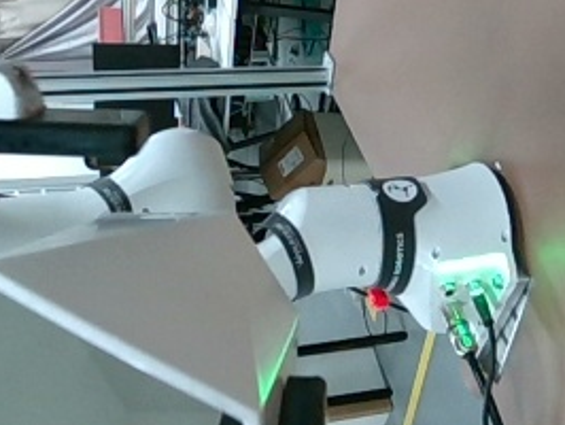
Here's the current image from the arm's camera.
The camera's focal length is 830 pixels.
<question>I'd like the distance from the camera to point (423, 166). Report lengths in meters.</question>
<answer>The depth is 1.153 m.</answer>
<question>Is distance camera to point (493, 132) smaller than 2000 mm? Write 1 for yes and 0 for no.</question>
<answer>1</answer>
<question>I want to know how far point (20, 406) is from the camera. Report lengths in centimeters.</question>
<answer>18.1 cm from the camera.</answer>
